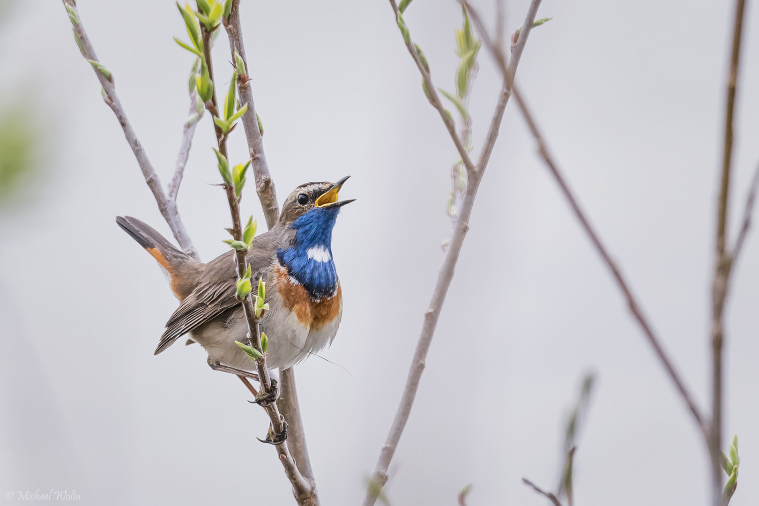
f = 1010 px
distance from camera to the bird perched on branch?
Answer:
That's 49.6 cm.
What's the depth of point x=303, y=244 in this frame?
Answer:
I'd estimate 50.8 cm.
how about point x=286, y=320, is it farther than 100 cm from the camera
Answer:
nope
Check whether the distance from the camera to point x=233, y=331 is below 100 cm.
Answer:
yep
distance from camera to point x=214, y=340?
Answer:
It's about 50.7 cm away.
